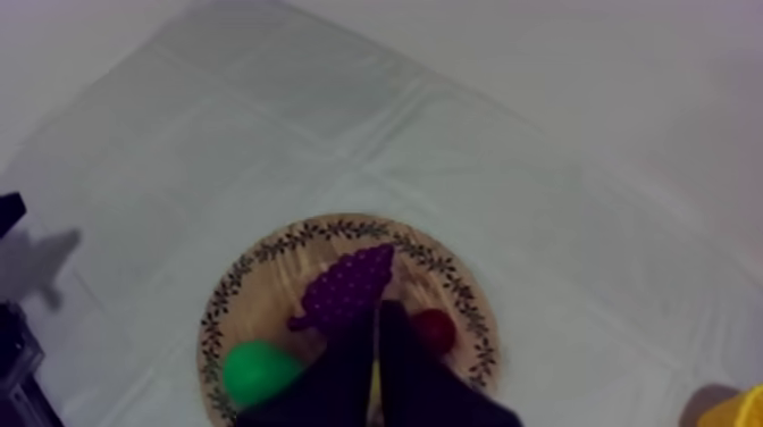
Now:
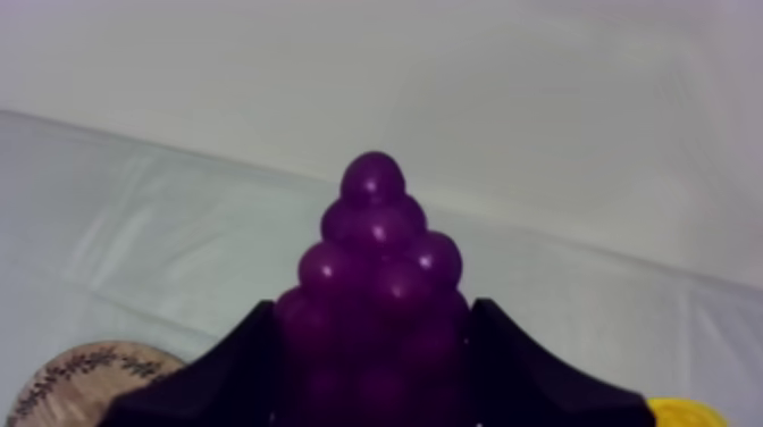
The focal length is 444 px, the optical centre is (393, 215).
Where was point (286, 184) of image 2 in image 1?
[556, 146]
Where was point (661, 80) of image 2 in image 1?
out of view
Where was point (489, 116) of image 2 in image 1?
[728, 147]
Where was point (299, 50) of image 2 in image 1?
[614, 49]
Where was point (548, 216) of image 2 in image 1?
[734, 239]
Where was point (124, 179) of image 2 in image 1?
[411, 94]
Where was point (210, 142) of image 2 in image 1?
[499, 91]
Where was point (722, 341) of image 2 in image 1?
out of view
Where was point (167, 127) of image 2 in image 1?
[462, 66]
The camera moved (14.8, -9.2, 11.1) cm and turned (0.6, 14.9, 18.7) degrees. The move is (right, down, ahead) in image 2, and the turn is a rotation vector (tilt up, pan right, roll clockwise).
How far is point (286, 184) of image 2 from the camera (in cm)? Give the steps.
Same point in image 1: (556, 146)
Lens distortion: too large to triangulate
Depth ≈ 47.8 cm
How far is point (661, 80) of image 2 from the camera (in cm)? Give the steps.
Same point in image 1: out of view, so can't triangulate
Depth ≈ 30.2 cm
